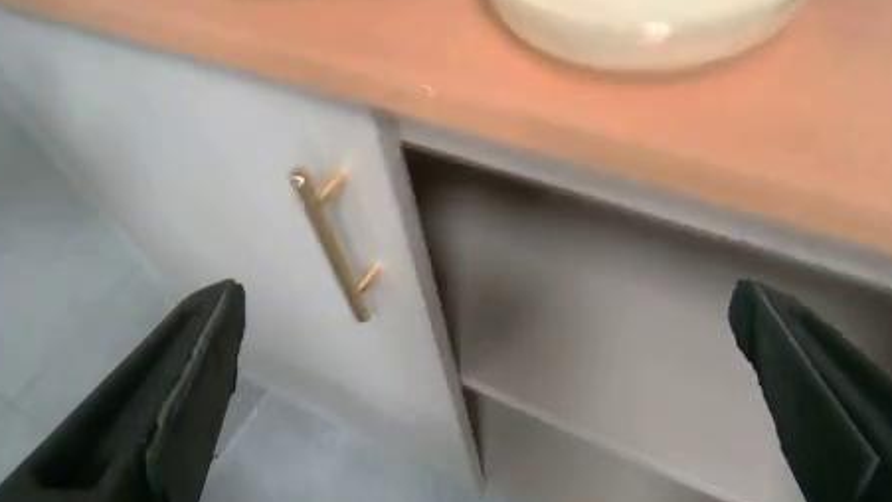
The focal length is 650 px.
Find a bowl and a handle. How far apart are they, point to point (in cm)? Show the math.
Bowl: pixel (620, 14), depth ~ 21.2 cm
Handle: pixel (317, 196), depth ~ 34.2 cm
Offset across the image ~ 12.9 cm
Depth offset = 34.2 - 21.2 = 13.0 cm
Total distance = sqrt(offset across the image**2 + depth offset**2) = sqrt(12.9**2 + 13.0**2) = 18.3 cm
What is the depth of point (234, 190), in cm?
40.6
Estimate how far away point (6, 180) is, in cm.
56.5
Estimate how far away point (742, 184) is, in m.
0.202
